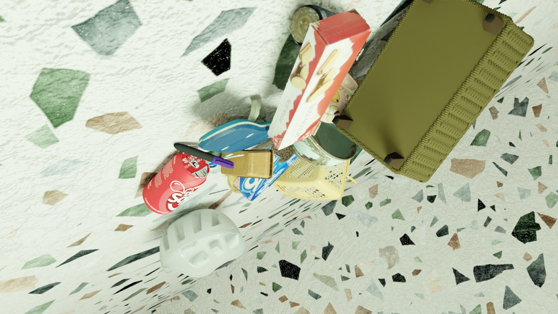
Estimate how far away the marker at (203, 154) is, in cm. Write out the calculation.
Opposite edges: (174, 144), (233, 166)
True size across the line of sight ≈ 11.8 cm
Apparent size = √((233 - 174)² + (166 - 144)²) = 63 px
Focal length ≈ 400 px
Depth = focal length × true size / apparent size = 400 × 11.8 / 63 = 74.9 cm
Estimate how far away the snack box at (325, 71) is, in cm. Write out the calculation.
Opposite edges: (353, 10), (277, 148)
True size across the line of sight ≈ 23.4 cm
Apparent size = √((353 - 277)² + (148 - 10)²) = 158 px
Depth = focal length × true size / apparent size = 400 × 23.4 / 158 = 59.2 cm
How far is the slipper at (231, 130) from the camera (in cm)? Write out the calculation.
Opposite edges: (198, 146), (260, 98)
True size across the line of sight ≈ 14.0 cm
Apparent size = √((260 - 198)² + (146 - 98)²) = 78 px
Depth = focal length × true size / apparent size = 400 × 14.0 / 78 = 71.8 cm
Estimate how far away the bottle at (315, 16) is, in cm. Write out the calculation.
Opposite edges: (295, 43), (331, 11)
True size across the line of sight ≈ 7.0 cm
Apparent size = √((331 - 295)² + (43 - 11)²) = 48 px
Depth = focal length × true size / apparent size = 400 × 7.0 / 48 = 58.3 cm
